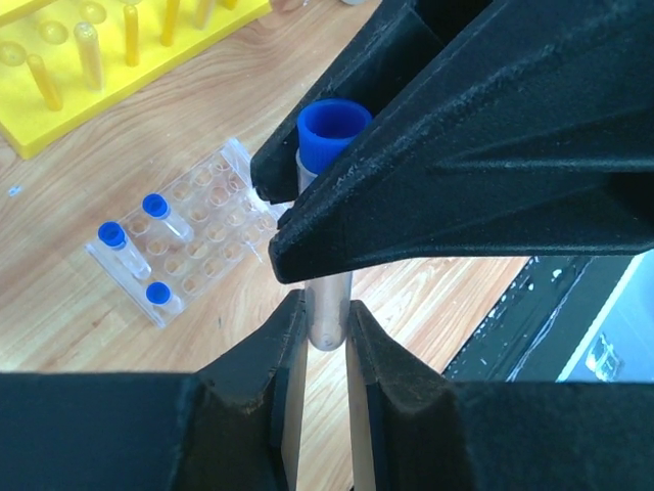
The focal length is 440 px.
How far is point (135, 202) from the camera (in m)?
0.335
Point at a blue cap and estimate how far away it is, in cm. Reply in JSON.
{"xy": [334, 120], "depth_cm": 8.1}
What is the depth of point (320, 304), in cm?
11.5
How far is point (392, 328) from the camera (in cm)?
41.5
